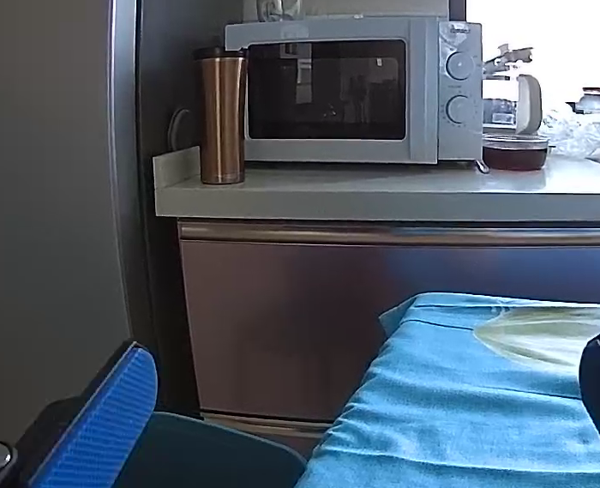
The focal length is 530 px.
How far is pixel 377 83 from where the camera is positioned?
82.8cm

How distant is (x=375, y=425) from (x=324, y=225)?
1.379ft

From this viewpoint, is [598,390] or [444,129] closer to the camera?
[598,390]

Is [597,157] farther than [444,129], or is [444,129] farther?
[597,157]

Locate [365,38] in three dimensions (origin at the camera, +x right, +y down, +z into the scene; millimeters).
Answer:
(102, -333, 808)

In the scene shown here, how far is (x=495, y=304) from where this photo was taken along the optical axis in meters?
0.490

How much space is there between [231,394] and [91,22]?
58.4 cm

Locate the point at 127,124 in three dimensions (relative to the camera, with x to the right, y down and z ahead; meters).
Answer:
(-0.238, -0.157, 0.682)

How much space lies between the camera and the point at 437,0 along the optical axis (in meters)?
1.124

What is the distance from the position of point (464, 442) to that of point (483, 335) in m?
0.158

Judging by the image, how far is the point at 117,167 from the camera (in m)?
0.664

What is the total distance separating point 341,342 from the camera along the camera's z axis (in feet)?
2.486

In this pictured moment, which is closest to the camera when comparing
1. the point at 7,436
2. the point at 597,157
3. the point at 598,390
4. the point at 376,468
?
the point at 598,390

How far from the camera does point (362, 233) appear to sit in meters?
0.710

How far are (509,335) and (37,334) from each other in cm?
67.2

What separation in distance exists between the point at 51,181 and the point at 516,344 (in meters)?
0.608

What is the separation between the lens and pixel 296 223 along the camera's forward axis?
2.377ft

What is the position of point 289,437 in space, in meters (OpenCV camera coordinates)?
(-0.023, 0.309, 0.806)

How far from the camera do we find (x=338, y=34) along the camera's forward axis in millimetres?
820

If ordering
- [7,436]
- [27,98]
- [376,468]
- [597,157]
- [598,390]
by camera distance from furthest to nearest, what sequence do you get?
[597,157], [7,436], [27,98], [376,468], [598,390]

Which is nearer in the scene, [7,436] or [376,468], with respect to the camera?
[376,468]

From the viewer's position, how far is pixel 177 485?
1.377ft

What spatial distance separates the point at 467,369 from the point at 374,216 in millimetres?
344
